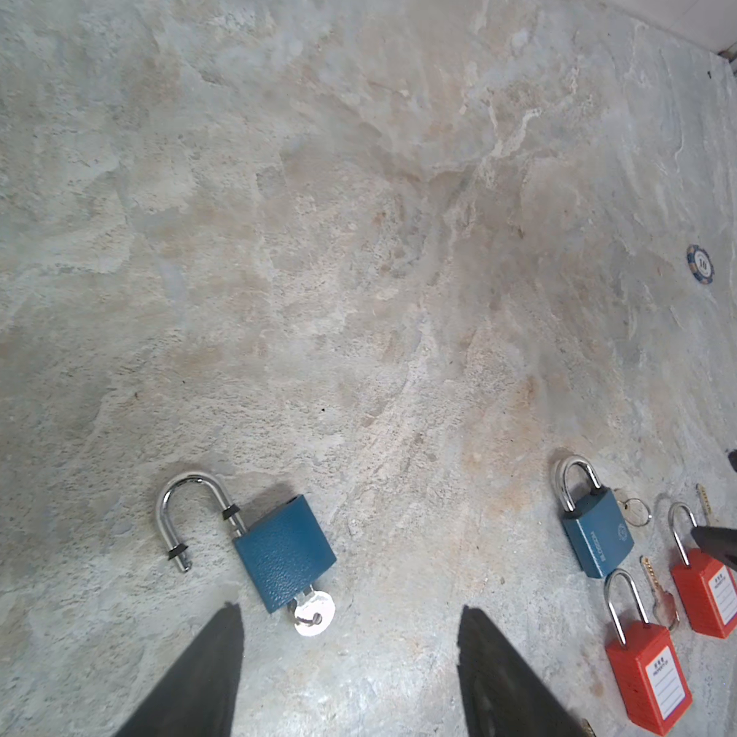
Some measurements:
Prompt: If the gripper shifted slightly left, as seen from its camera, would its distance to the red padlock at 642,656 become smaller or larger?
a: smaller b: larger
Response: b

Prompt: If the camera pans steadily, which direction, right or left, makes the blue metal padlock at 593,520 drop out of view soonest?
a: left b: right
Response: a

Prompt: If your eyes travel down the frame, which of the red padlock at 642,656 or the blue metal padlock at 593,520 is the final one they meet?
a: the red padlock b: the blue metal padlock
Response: a

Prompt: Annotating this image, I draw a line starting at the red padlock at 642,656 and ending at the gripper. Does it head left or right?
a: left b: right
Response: a

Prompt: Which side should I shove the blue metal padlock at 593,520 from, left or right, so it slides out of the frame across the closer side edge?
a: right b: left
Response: b

